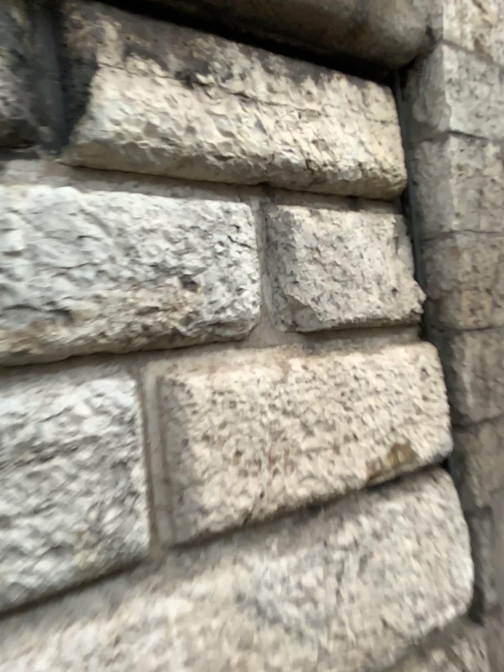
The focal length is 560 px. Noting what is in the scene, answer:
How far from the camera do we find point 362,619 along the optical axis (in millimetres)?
1433

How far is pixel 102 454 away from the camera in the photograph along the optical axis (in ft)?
3.57

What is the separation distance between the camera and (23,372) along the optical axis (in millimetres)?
1112

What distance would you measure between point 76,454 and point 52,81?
32.0 inches

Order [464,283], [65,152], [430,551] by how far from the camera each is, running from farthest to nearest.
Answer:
[464,283] → [430,551] → [65,152]

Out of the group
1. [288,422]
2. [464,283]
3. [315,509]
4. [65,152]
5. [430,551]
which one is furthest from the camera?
[464,283]

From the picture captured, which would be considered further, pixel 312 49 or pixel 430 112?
pixel 430 112

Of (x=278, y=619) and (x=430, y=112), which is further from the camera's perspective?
(x=430, y=112)

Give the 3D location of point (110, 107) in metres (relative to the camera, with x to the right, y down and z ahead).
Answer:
(-0.31, -0.48, 1.21)

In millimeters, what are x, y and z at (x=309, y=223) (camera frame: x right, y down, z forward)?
(160, -287, 1514)

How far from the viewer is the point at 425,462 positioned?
1694 mm

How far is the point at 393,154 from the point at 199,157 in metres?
0.75

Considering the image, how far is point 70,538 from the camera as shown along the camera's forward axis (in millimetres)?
1030

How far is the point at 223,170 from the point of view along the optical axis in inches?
55.7

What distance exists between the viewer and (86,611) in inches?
43.0

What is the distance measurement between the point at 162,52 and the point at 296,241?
561mm

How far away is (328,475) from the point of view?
1.41m

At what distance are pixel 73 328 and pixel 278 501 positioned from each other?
0.64 meters

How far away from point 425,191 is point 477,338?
0.52 meters

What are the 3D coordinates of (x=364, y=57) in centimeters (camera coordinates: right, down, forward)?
(37, -87, 178)

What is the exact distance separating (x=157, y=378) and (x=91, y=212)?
0.38m

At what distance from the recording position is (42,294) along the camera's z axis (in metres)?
1.08

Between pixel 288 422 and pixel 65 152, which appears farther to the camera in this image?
pixel 288 422
